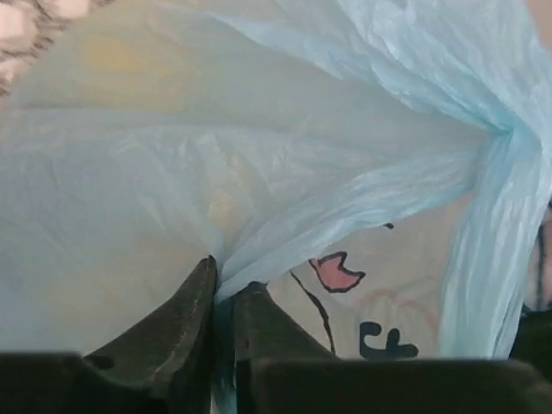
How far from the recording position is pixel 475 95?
165 mm

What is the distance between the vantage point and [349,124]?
0.19m

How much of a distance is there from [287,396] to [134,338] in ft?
0.20

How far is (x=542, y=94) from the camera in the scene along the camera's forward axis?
156mm

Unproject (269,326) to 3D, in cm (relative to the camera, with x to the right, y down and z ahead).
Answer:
(-0.1, 2.2, 9.3)

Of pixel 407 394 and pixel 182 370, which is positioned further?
pixel 182 370

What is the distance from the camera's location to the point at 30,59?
0.959 ft

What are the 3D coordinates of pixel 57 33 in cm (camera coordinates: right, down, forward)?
(-13.6, -10.8, 29.9)

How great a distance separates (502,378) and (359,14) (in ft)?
0.57

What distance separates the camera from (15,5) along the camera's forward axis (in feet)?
0.96

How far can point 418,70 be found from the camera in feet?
0.57

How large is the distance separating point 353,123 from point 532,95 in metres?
0.06

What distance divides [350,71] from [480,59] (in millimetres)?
45

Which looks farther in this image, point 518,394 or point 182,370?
point 182,370

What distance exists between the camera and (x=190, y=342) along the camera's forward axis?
3.31 inches

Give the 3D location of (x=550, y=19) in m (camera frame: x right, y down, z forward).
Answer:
(0.140, -0.096, 0.259)

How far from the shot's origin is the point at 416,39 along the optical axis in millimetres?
175

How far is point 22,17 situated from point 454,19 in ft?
0.83

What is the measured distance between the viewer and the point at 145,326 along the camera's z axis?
0.301 feet
